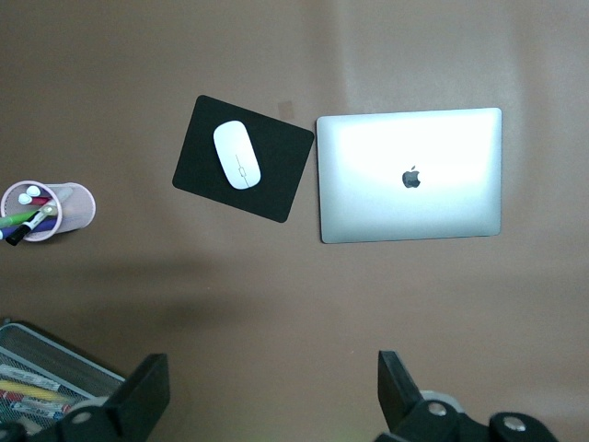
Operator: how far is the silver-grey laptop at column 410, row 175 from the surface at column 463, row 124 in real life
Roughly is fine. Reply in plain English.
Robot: It comes to 116 millimeters.
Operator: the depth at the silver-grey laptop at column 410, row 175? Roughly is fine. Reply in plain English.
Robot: Its depth is about 590 millimeters.
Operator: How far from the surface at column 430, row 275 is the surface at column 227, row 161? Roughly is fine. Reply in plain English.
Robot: Looks like 393 millimeters.
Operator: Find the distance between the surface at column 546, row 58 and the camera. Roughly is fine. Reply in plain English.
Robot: Roughly 567 millimeters.
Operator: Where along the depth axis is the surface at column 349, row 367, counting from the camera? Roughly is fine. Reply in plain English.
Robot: The surface at column 349, row 367 sits about 637 millimeters away.
